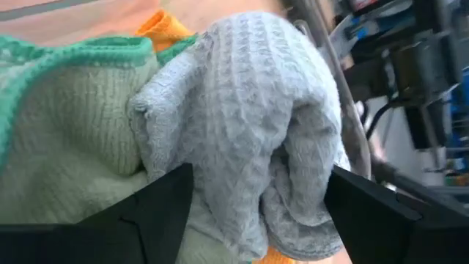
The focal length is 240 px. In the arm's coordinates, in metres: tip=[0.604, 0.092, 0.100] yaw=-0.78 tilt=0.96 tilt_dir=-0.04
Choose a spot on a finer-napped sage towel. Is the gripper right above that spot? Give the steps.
Finer-napped sage towel: at (66, 139)
Where the gripper would land: (258, 175)
Gap right in the image ≈ -0.070 m
Gap up in the image ≈ 0.011 m
Image right, in the arm's axes = (cos(yaw), sin(yaw)) = (cos(-0.78), sin(-0.78)) = (0.711, -0.703)
Image up, in the arm's axes = (-sin(yaw), cos(yaw)) = (0.703, 0.711)
Move = gap right * image right + gap up * image up = -0.070 * (0.711, -0.703) + 0.011 * (0.703, 0.711) = (-0.042, 0.057) m
Goal = tip + move = (0.604, 0.092) + (-0.042, 0.057) = (0.562, 0.149) m
Length of the move = sqrt((-0.042)^2 + 0.057^2) = 0.071 m
Lined up (within 0.02 m)? 0.071 >= 0.02, so no
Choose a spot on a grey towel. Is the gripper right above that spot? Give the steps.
Grey towel: at (249, 110)
Where the gripper would land: (258, 175)
Gap right in the image ≈ -0.030 m
Gap up in the image ≈ 0.019 m
Image right, in the arm's axes = (cos(yaw), sin(yaw)) = (cos(-0.78), sin(-0.78)) = (0.711, -0.703)
Image up, in the arm's axes = (-sin(yaw), cos(yaw)) = (0.703, 0.711)
Move = gap right * image right + gap up * image up = -0.030 * (0.711, -0.703) + 0.019 * (0.703, 0.711) = (-0.008, 0.035) m
Goal = tip + move = (0.604, 0.092) + (-0.008, 0.035) = (0.596, 0.127) m
Length of the move = sqrt((-0.008)^2 + 0.035^2) = 0.036 m
Lined up (within 0.02 m)? 0.036 >= 0.02, so no
